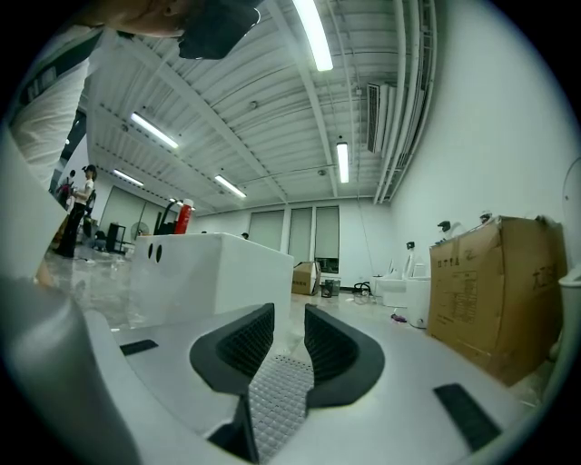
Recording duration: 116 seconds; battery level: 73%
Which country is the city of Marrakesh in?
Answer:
Morocco
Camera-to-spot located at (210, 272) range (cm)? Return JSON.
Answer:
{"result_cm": 41}
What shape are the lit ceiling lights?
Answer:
Long, thin rectangles
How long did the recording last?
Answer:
The recording lasted 116 seconds.
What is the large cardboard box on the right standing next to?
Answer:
A white wall
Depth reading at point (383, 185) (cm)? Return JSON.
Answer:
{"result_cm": 335}
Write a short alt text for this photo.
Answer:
A fisheye view from a gripper shows a bright white room with cardboard boxes and a person standing in the background.
